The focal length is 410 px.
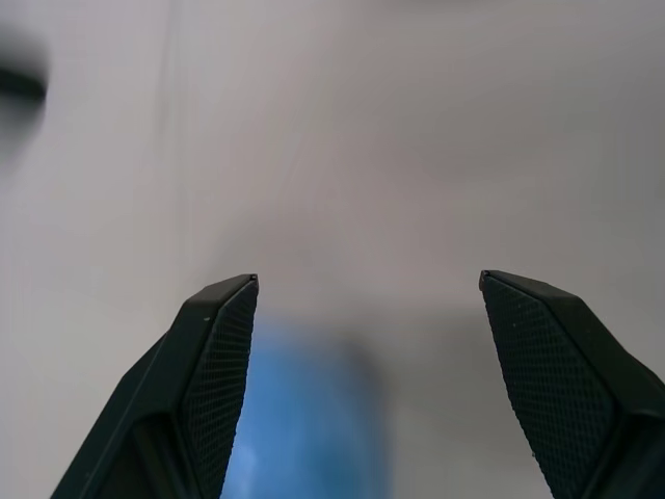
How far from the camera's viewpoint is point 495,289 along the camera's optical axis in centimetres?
9.6

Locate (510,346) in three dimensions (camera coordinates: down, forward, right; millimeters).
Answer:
(20, 88, 38)

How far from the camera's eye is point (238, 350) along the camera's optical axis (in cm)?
8.5

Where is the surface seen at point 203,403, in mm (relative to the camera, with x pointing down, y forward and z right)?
(24, 65, -20)

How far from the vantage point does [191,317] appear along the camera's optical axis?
0.239 feet

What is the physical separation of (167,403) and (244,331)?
0.033m

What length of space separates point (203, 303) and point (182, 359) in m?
0.014

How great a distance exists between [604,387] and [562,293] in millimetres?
22

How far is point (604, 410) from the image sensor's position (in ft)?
0.195

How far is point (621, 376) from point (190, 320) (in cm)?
6.9

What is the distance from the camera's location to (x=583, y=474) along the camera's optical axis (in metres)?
0.063

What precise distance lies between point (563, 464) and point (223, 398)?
0.059m

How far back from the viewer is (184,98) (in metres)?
0.269

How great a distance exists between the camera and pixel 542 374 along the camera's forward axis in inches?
2.93

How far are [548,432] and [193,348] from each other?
6.3 cm

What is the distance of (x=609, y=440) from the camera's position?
5.9 cm

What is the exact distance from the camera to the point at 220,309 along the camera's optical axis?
0.075 m

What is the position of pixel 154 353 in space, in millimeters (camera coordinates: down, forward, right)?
(17, 67, -29)
